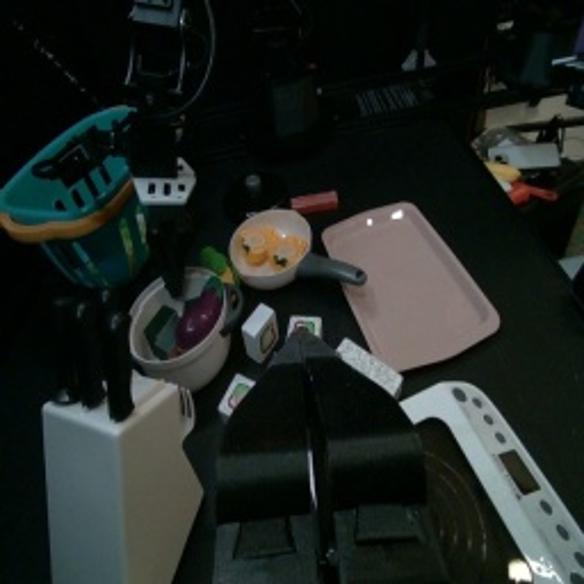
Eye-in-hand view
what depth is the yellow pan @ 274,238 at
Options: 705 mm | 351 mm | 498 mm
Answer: 498 mm
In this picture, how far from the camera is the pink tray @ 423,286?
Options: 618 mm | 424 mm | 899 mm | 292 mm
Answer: 424 mm
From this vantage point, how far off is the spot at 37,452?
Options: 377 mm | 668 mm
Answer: 377 mm
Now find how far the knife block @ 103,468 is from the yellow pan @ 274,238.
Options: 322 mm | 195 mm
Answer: 322 mm
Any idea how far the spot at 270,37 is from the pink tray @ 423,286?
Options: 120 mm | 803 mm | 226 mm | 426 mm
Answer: 426 mm
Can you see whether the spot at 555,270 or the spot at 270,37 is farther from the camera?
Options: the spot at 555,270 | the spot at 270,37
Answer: the spot at 270,37
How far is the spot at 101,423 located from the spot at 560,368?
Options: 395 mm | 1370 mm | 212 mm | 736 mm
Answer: 395 mm
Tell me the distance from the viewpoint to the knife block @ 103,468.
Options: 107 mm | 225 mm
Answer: 225 mm
